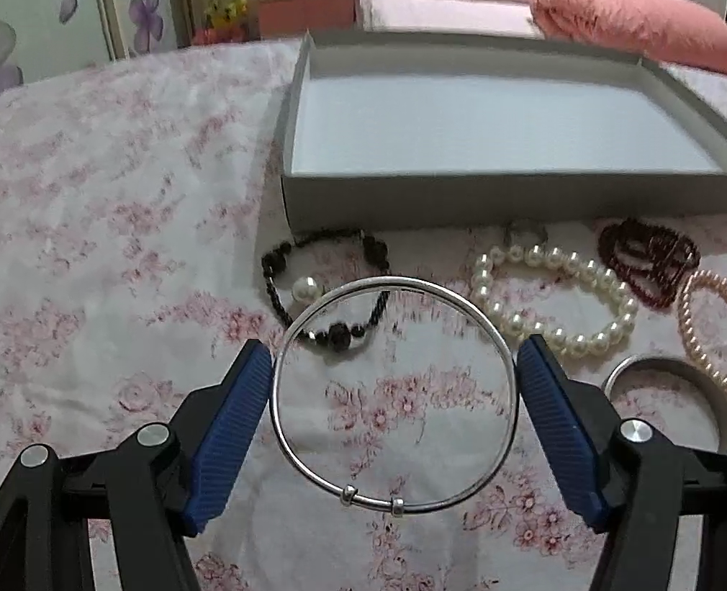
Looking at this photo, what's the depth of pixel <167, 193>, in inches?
9.4 in
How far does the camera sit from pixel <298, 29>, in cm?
172.4 cm
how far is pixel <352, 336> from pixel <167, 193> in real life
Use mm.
148 mm
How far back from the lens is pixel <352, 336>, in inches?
6.9 in
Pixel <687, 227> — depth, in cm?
21.6 cm
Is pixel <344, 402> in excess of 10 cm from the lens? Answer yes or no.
Yes
